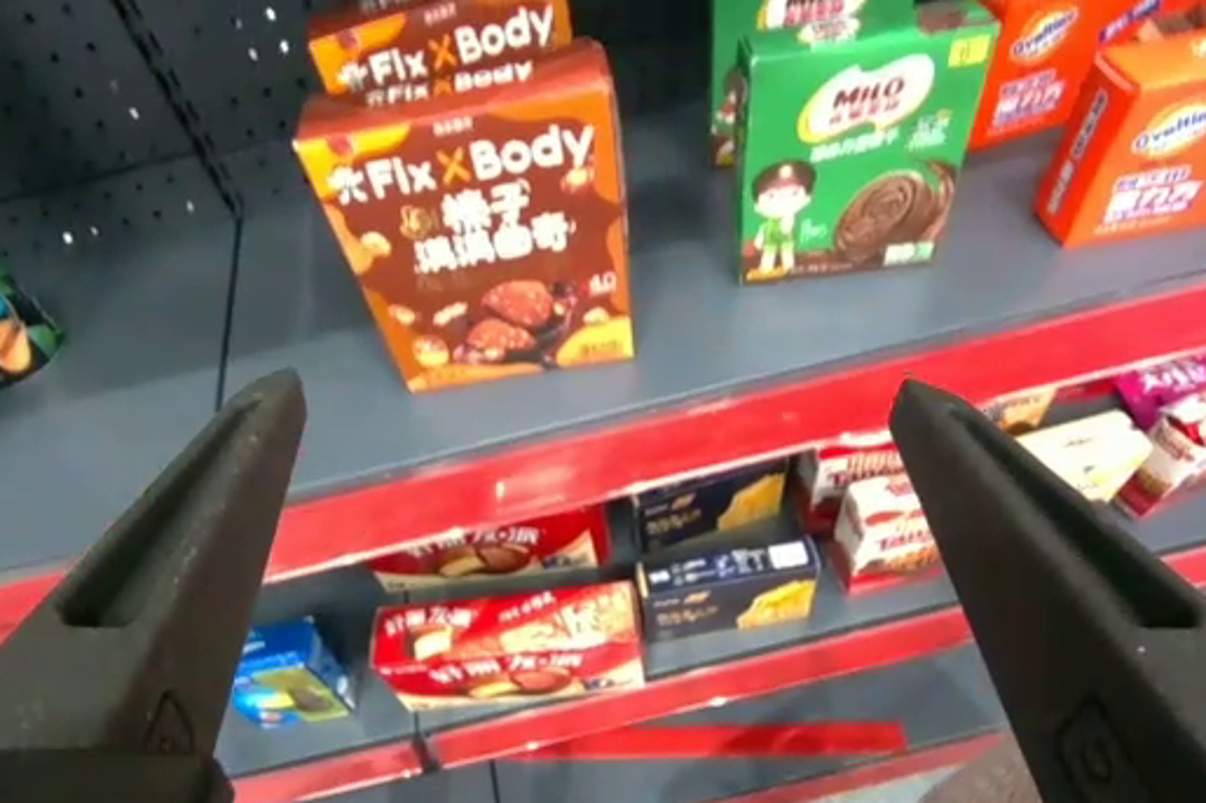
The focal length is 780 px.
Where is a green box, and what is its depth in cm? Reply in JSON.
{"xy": [862, 104], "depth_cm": 37.4}
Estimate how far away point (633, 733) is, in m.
1.11
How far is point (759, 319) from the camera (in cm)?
44.9
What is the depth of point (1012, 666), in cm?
9.3
